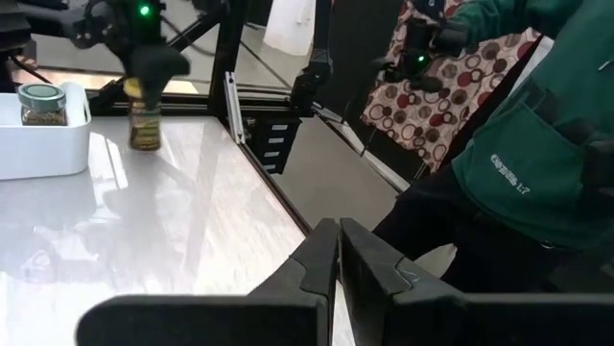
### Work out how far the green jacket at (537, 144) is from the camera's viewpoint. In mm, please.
approx. 483 mm

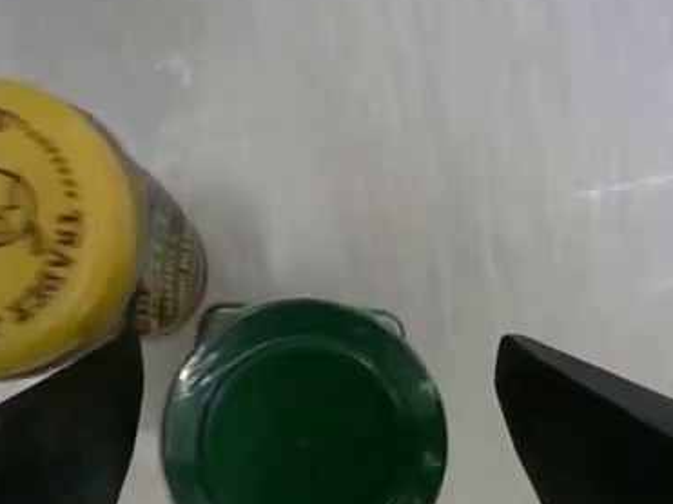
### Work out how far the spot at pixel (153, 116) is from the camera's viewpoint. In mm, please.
approx. 197 mm

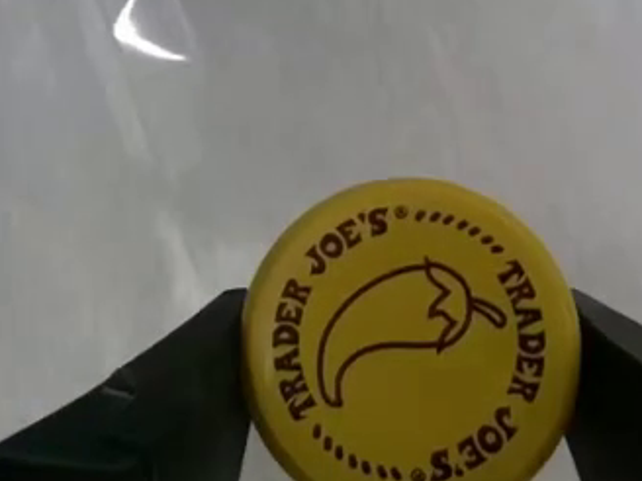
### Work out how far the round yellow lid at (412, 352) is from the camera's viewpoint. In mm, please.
approx. 87 mm

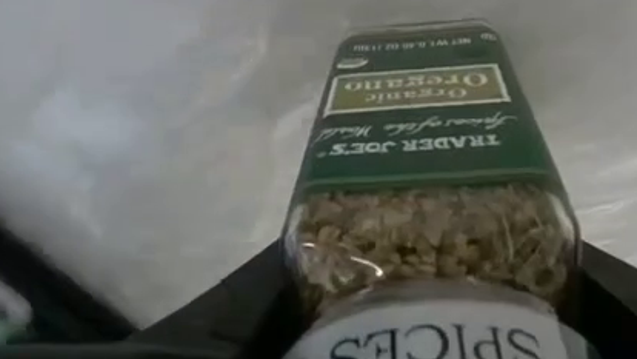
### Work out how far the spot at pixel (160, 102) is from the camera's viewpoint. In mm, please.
approx. 166 mm

